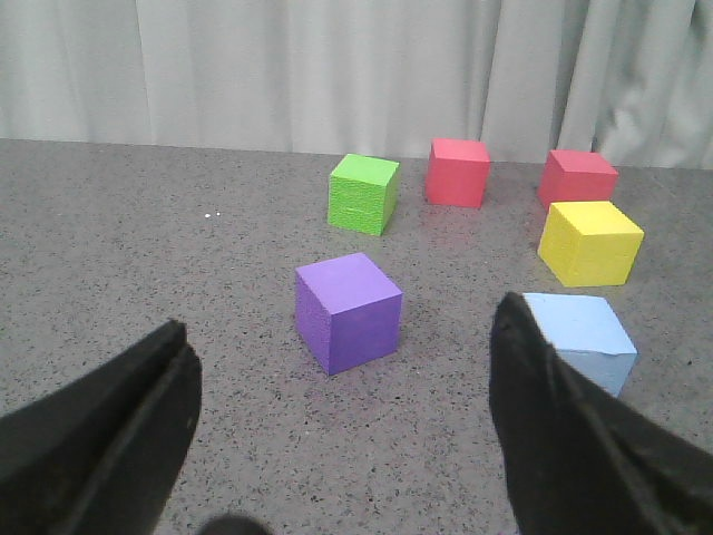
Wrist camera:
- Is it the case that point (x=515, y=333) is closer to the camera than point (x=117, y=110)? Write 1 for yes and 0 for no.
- 1
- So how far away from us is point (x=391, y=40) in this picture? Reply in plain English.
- 67.5 centimeters from the camera.
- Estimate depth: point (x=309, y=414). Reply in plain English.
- I'd say 37.3 centimeters.
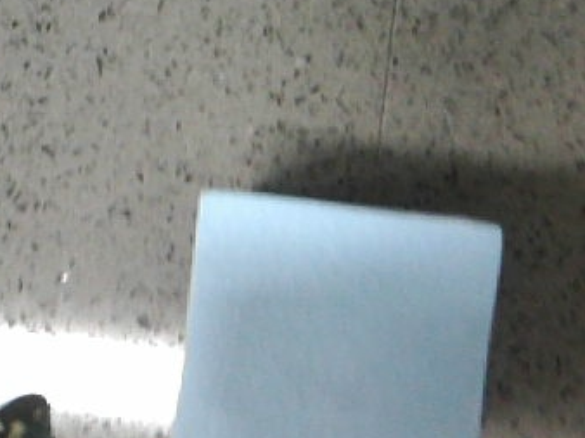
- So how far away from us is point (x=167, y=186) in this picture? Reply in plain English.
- 22.6 centimeters from the camera.
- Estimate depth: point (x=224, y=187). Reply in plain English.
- I'd say 22.5 centimeters.
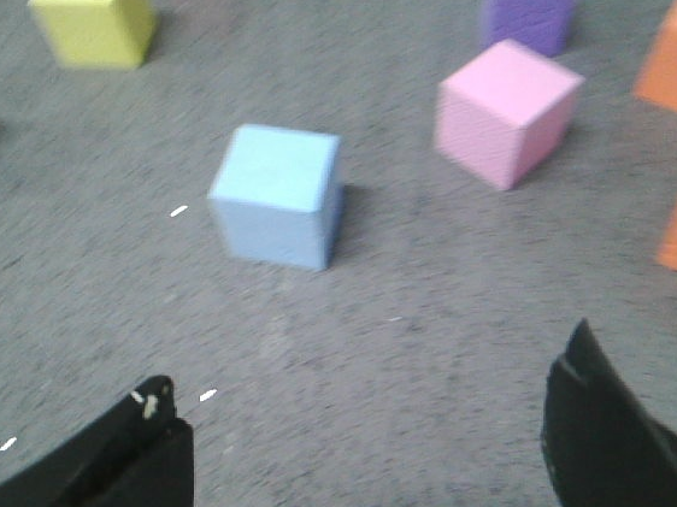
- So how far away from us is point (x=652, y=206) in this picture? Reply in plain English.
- 38.4 centimeters from the camera.
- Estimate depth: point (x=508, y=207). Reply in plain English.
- I'd say 38.8 centimeters.
